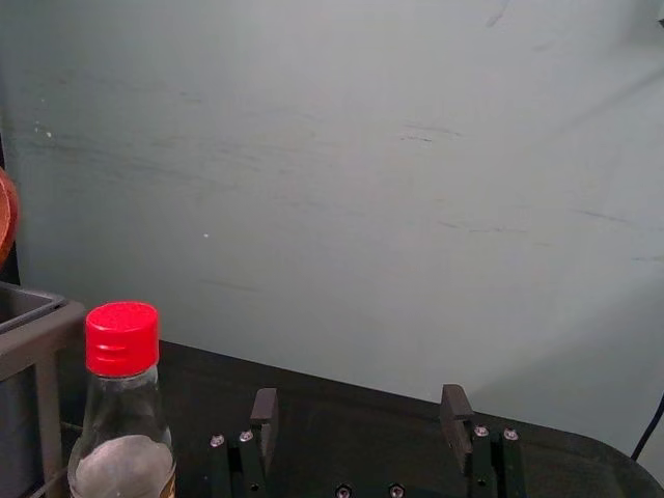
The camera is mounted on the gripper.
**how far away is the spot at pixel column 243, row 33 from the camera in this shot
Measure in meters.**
0.655 m

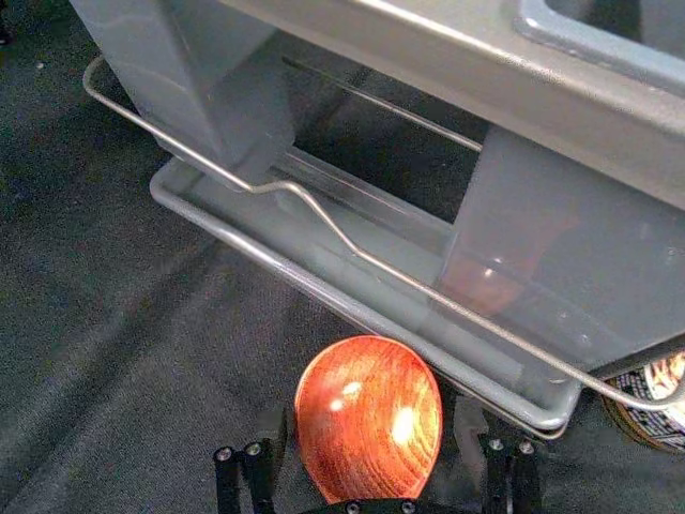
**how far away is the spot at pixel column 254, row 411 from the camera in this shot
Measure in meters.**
0.196 m

